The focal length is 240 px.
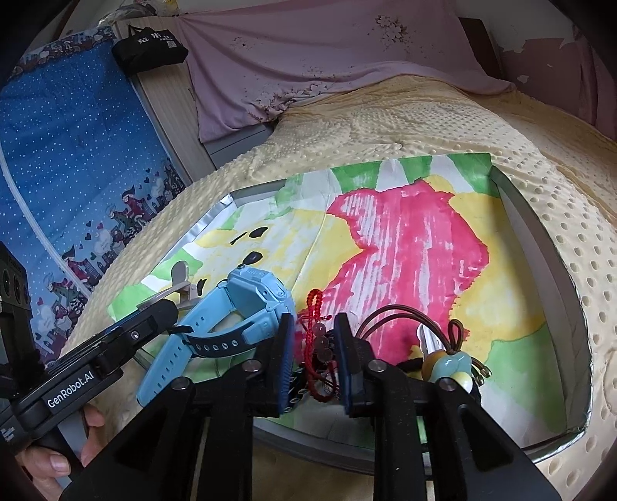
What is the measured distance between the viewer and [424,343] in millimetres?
106

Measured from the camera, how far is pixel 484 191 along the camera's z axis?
178 millimetres

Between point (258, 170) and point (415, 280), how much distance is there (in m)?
0.35

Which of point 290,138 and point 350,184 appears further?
point 290,138

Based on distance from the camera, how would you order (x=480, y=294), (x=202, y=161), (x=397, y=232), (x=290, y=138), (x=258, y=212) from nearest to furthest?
(x=480, y=294) → (x=397, y=232) → (x=258, y=212) → (x=290, y=138) → (x=202, y=161)

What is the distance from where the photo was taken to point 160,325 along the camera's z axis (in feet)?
0.41

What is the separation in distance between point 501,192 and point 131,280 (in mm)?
468

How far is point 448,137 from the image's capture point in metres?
0.32

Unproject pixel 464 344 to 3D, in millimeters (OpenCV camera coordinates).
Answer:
(85, 46, 104)

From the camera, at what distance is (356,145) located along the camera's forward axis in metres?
0.40

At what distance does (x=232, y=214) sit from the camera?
12.60 inches

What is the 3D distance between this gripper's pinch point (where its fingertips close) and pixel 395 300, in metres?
0.06

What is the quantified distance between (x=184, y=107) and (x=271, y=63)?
22.43 inches

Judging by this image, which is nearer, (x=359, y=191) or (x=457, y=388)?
(x=457, y=388)

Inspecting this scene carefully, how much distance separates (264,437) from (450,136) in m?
0.45

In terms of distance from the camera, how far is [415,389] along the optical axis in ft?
0.22

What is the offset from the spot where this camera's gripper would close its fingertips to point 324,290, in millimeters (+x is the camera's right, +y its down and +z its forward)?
(9, -14, 43)

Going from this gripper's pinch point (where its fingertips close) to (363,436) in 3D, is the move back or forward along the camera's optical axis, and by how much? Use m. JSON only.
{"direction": "back", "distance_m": 0.040}

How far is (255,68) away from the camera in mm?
1011

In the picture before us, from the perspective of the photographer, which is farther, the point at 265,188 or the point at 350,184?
the point at 265,188

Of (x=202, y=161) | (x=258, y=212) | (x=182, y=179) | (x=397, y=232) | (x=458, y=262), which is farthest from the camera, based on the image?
(x=202, y=161)

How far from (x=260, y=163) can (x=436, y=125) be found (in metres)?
0.39

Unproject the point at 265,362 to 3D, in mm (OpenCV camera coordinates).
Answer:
(-17, 38, 81)

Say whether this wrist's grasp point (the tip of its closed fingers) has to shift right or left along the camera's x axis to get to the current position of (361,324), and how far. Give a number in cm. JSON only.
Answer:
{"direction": "right", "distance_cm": 3.0}

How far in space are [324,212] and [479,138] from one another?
30.7cm

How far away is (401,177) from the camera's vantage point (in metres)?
0.22

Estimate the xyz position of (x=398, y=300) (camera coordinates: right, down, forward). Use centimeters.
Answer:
(5.6, 2.6, 14.3)
